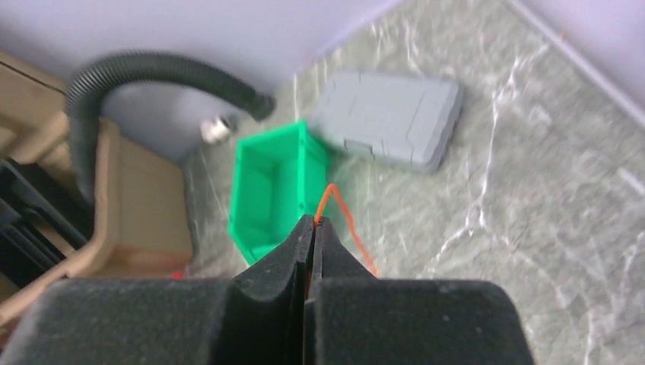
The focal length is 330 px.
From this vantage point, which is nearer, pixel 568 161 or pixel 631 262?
pixel 631 262

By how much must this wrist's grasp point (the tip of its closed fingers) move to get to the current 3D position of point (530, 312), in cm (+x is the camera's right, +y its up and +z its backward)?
(20.8, -11.3, -17.8)

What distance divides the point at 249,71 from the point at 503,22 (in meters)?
0.40

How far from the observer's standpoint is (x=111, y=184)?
46.6 cm

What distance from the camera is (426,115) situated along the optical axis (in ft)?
1.32

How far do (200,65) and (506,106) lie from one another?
0.43 m

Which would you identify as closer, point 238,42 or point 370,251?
point 370,251

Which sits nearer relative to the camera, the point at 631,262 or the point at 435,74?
the point at 631,262

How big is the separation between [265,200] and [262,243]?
6.7 centimetres

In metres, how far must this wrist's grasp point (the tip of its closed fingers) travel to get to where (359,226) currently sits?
0.30

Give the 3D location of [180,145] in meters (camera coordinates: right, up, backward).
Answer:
(-0.298, 0.071, -0.663)

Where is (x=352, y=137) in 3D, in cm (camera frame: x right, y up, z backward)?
(3.2, 5.9, -44.2)

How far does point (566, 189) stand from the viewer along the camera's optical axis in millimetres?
349

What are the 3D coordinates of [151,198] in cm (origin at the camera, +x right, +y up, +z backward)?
(-28.8, -2.8, -53.5)

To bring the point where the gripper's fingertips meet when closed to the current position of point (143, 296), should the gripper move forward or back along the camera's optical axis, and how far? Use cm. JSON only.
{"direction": "back", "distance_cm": 11.7}

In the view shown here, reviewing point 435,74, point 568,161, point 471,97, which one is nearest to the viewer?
point 568,161

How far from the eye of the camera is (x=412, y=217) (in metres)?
0.42

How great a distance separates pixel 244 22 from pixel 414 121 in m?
0.31

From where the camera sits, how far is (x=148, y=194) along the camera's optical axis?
533 mm

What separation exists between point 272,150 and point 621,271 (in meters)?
0.43

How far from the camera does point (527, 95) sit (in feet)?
1.32

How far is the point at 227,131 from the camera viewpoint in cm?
61.4

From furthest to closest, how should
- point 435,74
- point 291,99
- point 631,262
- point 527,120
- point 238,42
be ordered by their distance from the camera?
point 291,99 > point 238,42 > point 435,74 > point 527,120 > point 631,262

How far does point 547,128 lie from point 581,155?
46mm

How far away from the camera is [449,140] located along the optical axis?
16.85 inches

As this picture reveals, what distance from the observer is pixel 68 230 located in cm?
59.2

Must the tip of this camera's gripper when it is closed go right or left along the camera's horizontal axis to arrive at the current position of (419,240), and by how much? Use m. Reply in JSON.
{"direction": "right", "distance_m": 0.117}
